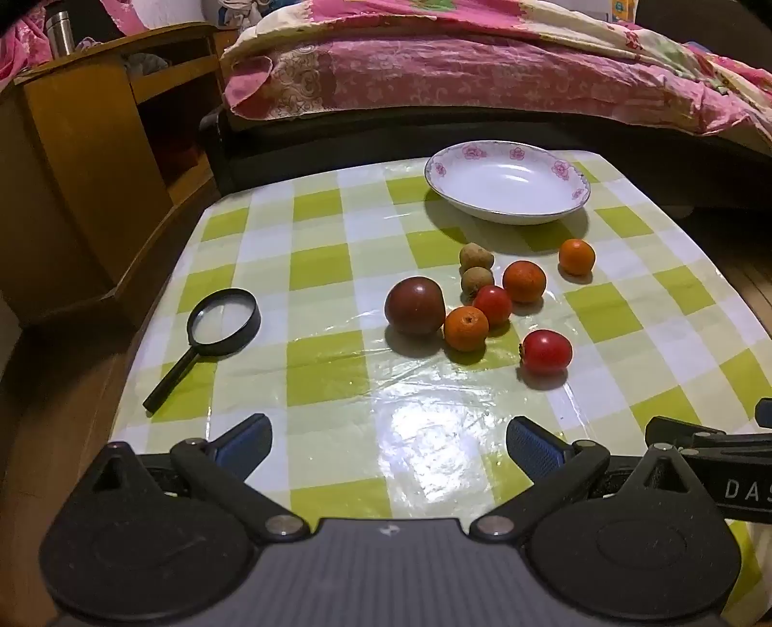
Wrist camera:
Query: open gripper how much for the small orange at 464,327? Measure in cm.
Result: About 3.0 cm
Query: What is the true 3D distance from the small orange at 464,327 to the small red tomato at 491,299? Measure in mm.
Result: About 34 mm
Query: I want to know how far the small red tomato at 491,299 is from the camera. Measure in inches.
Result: About 9.7 in
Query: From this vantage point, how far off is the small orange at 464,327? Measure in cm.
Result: About 23.2 cm
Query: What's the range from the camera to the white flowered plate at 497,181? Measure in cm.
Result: About 38.2 cm
